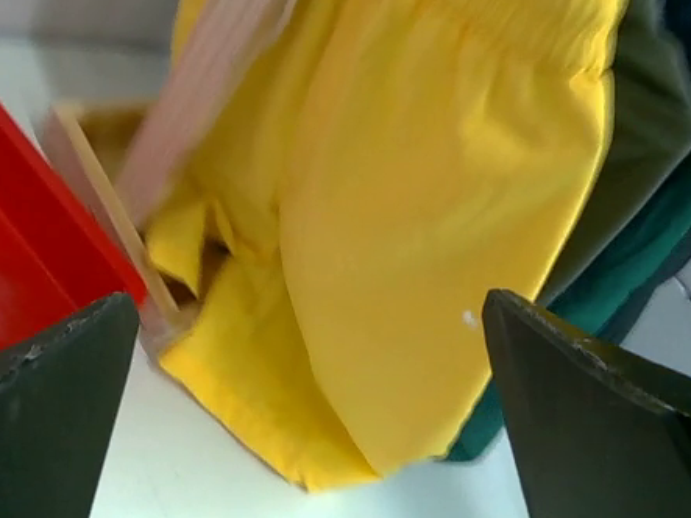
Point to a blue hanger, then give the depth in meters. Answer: Not in frame
